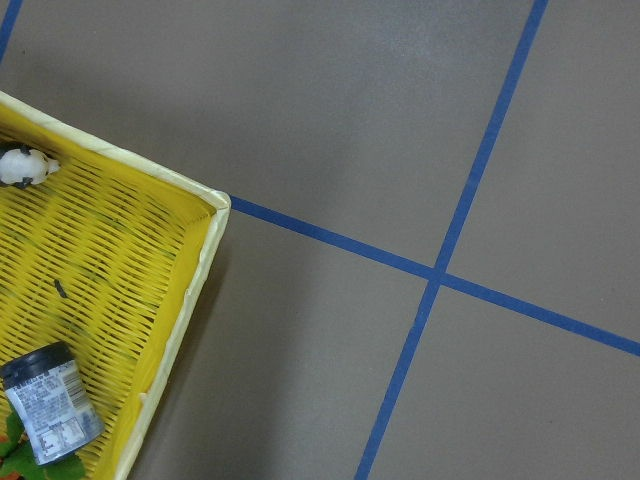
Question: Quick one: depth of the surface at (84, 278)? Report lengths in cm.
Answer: 36.8cm.

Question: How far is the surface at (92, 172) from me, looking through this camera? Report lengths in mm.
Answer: The camera is 365mm from the surface at (92, 172).

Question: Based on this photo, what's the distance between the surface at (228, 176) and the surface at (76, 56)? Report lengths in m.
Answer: I'd say 0.159m.

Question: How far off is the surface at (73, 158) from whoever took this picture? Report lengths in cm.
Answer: Depth: 36.4cm.

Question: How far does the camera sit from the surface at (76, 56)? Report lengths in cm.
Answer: Estimated at 37.4cm.

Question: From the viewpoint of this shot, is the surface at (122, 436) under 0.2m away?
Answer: No.

